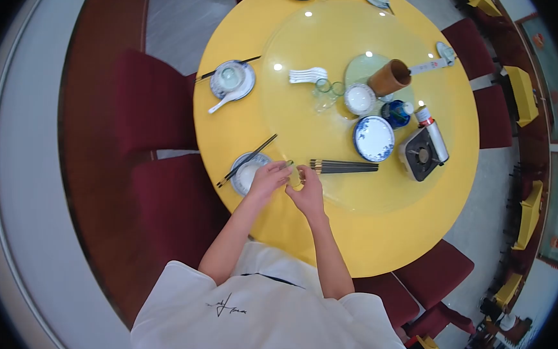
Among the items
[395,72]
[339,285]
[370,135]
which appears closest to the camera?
[339,285]

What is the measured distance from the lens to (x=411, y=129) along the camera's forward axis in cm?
67.8

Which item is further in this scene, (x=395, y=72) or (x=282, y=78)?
(x=282, y=78)

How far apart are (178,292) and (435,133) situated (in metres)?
0.912

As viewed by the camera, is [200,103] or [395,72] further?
[200,103]

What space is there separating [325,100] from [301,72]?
0.440ft

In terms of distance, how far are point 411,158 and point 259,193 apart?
1.779 feet

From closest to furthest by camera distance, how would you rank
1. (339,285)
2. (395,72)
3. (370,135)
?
(339,285), (395,72), (370,135)

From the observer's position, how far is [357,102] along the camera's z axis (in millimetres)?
609

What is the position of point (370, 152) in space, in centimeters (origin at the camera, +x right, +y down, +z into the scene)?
(32.2, -7.7, 64.4)

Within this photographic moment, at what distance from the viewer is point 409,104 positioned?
0.551 meters

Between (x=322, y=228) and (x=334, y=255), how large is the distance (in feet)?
0.239

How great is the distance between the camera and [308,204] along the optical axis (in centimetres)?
48.0

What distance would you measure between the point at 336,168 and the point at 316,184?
0.197 meters

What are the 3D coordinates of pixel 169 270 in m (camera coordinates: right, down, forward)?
(-0.221, 0.194, 0.323)

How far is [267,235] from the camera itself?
2.288ft

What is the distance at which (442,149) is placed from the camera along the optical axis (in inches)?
23.13

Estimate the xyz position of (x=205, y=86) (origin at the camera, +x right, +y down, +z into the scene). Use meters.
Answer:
(-0.270, -0.321, 0.642)

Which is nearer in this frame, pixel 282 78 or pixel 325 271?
pixel 325 271

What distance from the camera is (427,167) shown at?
1.993 ft

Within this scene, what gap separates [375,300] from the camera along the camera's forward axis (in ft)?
1.159

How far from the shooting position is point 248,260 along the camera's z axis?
538mm

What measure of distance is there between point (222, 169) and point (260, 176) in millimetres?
206
